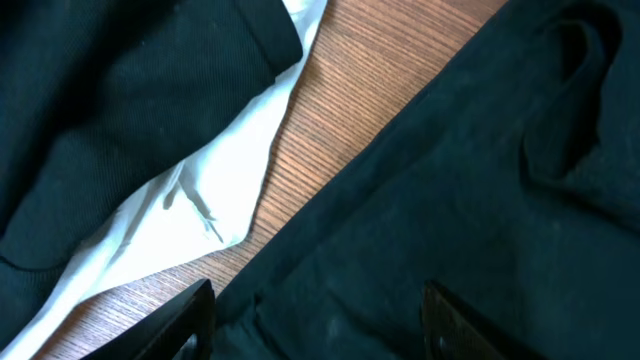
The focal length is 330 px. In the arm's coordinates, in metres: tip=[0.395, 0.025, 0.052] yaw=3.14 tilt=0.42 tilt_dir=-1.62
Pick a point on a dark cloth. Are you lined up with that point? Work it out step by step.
Dark cloth: pixel (483, 201)
Spot straight below the gripper: (316, 249)
Offset right in the picture ≈ 0.077 m
Offset up in the picture ≈ 0.023 m
Picture right, in the arm's axes = (cos(yaw), sin(yaw)) = (cos(3.14), sin(3.14)) = (-1.000, 0.002)
Picture up, in the arm's axes = (-sin(yaw), cos(yaw)) = (-0.002, -1.000)
Move = offset right × picture right + offset up × picture up = 0.077 × (-1.000, 0.002) + 0.023 × (-0.002, -1.000) = (-0.077, -0.023) m
Goal = tip + move = (0.395, 0.025) + (-0.077, -0.023) = (0.318, 0.002) m
Length of the move = √((-0.077)² + (-0.023)²) = 0.080 m
Lined up (within 0.02 m)? 0.080 ≥ 0.02, so no
